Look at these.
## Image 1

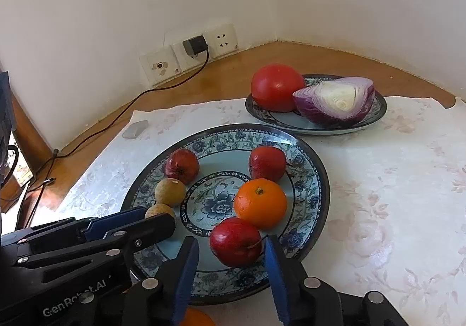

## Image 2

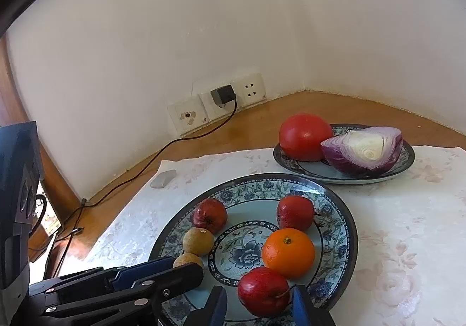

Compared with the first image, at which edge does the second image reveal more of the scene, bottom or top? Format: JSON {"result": "top"}
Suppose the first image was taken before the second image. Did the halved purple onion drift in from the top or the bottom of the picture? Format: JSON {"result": "the top"}
